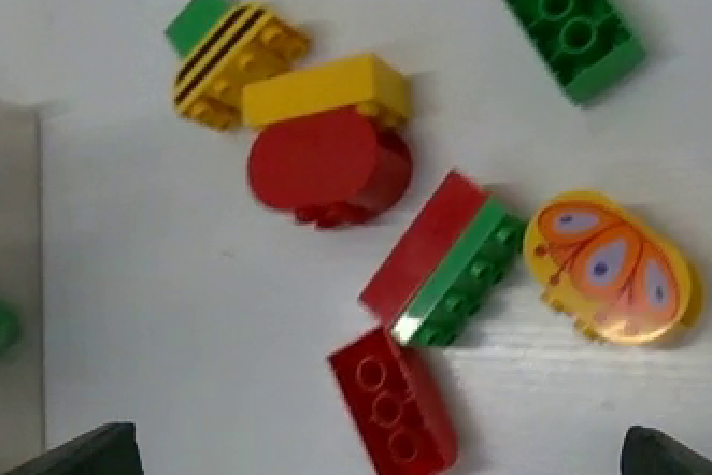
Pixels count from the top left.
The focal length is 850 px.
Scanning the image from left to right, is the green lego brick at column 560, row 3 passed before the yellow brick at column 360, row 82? no
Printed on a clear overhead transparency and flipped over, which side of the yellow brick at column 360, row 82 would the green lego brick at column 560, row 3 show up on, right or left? left
